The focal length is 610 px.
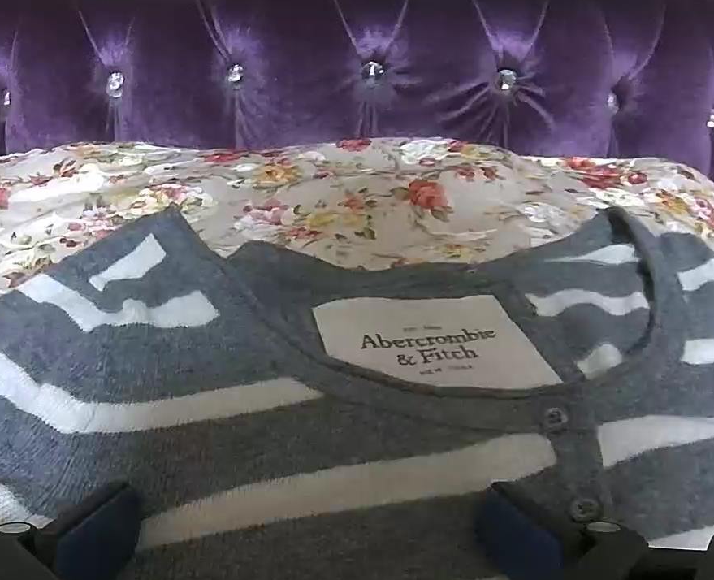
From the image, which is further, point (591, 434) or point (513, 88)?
point (513, 88)

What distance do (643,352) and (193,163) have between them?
285 millimetres

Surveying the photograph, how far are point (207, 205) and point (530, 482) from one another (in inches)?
8.79

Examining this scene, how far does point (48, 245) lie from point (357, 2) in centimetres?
27.4

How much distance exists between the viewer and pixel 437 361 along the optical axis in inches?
7.49

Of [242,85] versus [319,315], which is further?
[242,85]

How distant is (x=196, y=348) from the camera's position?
0.184 meters

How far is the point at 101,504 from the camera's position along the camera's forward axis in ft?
0.363

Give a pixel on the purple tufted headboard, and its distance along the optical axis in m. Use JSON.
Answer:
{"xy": [235, 43], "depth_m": 0.410}

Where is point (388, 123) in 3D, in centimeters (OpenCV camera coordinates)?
(2.4, -11.9, 42.2)

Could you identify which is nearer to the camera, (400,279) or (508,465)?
(508,465)

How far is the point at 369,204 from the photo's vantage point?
11.82 inches

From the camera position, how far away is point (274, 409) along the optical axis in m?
0.163

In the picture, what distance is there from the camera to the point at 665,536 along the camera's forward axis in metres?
0.126

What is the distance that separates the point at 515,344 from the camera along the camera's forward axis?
20.1 centimetres

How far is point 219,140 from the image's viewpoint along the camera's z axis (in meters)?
0.429

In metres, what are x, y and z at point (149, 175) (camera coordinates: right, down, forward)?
(-0.122, -0.071, 0.344)

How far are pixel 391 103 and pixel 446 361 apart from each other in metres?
0.276
